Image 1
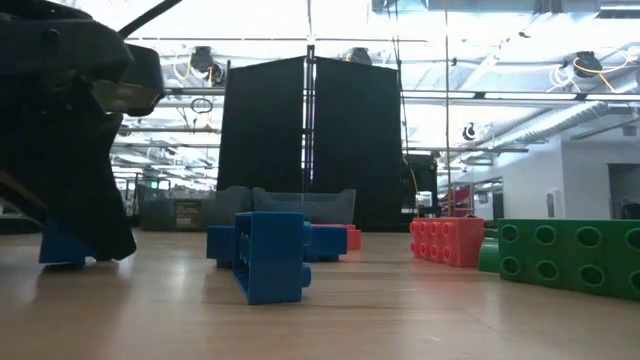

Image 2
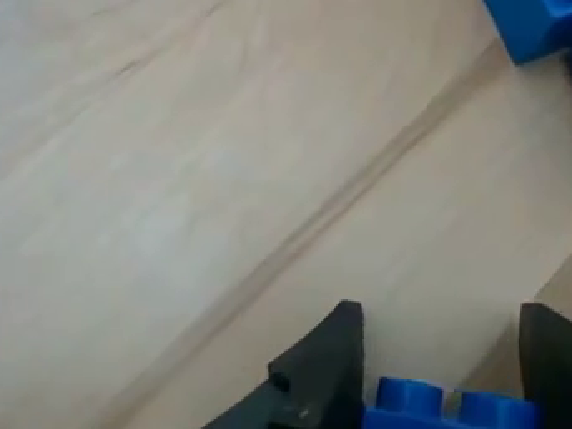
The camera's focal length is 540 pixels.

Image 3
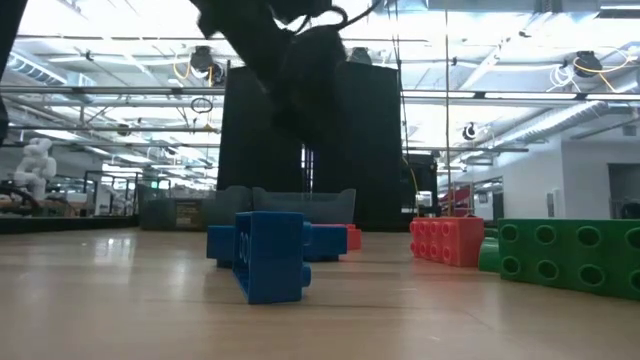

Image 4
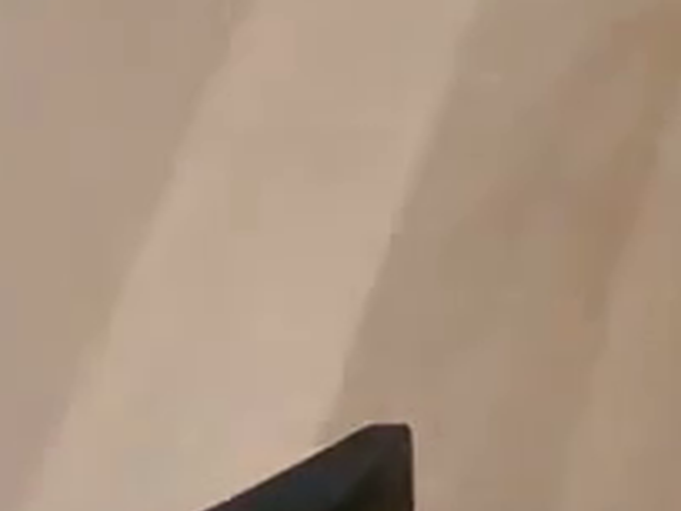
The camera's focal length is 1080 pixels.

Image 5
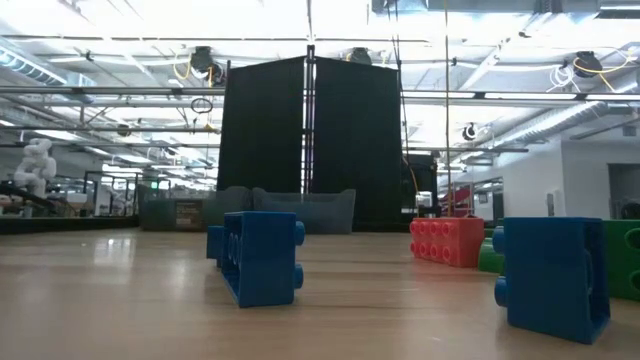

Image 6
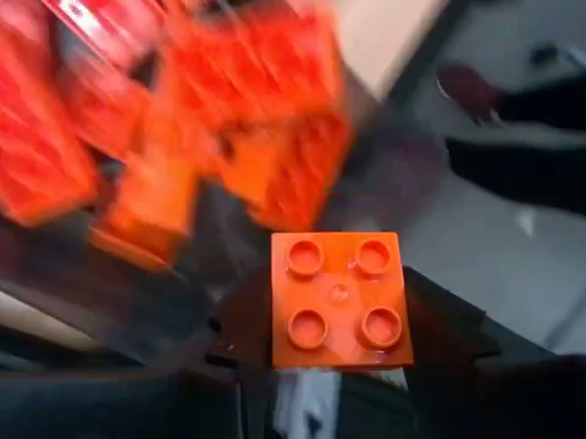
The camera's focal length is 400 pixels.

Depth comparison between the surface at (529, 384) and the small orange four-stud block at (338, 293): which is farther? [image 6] small orange four-stud block at (338, 293)
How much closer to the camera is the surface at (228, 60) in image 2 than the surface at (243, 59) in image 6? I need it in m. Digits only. 0.036
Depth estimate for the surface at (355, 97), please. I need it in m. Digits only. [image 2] 0.110
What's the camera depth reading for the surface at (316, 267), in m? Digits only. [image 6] 0.087
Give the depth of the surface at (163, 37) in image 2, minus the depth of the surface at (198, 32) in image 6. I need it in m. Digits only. -0.032
